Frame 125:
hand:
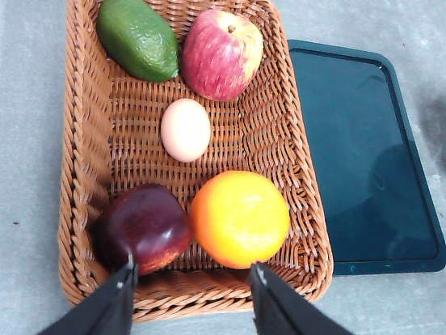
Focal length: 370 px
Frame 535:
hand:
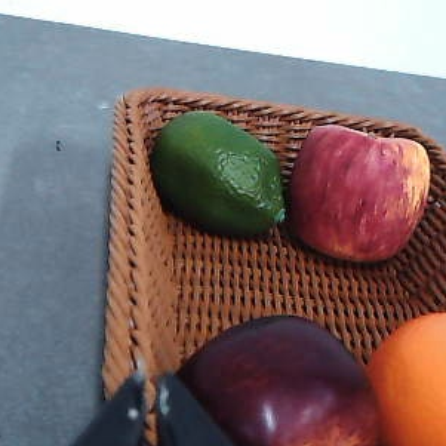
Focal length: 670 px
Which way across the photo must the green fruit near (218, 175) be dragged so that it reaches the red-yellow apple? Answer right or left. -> right
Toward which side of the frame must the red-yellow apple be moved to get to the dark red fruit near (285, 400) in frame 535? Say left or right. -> left
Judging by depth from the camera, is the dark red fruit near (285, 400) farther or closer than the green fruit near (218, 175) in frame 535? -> closer
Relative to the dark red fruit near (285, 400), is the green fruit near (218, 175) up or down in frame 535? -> up
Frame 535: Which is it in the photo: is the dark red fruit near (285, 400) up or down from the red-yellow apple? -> down
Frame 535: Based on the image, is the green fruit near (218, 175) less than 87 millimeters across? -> yes
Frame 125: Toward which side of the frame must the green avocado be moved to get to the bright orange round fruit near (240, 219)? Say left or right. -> right
